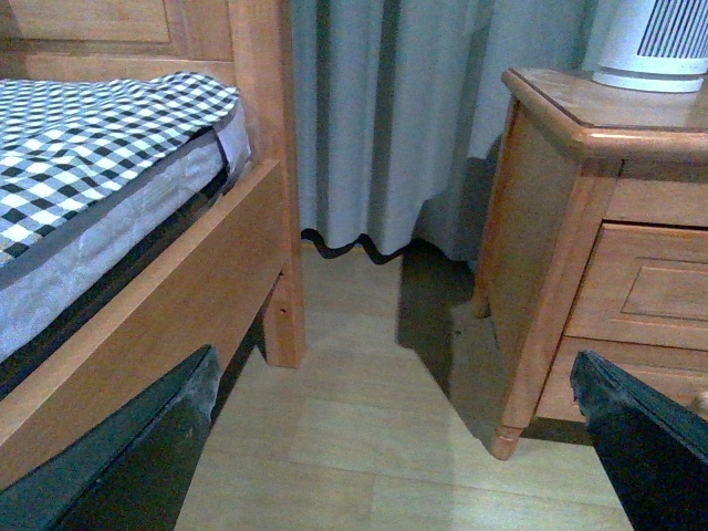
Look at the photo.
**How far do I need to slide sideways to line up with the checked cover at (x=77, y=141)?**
Left by 21.0 centimetres

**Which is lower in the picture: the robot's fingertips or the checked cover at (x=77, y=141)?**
The robot's fingertips

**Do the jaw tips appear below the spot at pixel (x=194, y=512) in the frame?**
No

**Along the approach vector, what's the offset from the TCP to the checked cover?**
24.9 centimetres

